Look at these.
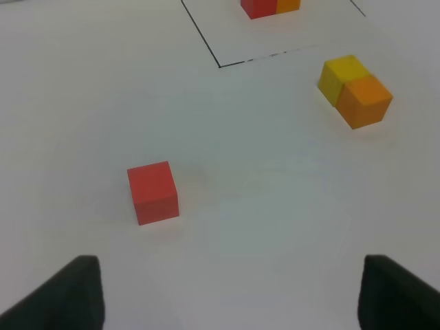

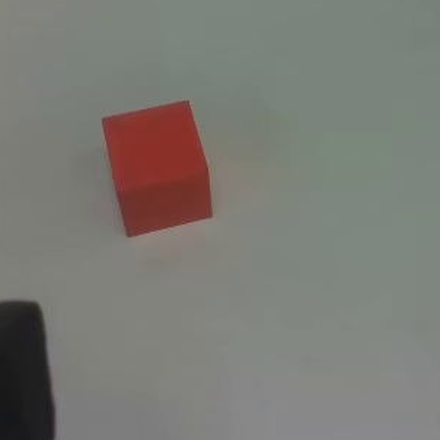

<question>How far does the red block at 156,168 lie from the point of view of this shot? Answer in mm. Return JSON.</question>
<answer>{"answer_mm": 379}</answer>
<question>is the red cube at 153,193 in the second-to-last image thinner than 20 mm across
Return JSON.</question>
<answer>{"answer": false}</answer>
